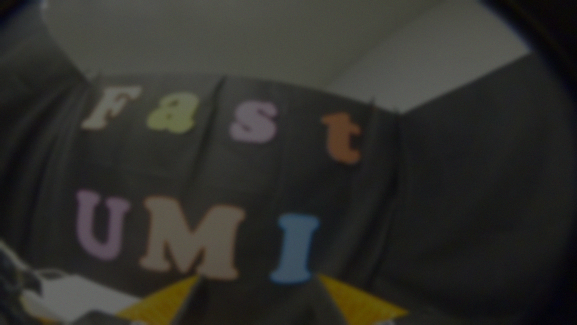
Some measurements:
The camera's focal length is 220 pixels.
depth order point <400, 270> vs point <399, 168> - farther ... Point <399, 168>
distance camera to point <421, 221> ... 69 cm
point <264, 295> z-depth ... 64 cm
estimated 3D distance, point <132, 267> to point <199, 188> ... 46 cm
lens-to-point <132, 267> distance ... 54 cm
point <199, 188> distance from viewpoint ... 72 cm
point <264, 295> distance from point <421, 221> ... 69 cm
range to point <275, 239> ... 73 cm
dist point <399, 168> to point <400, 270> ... 53 cm
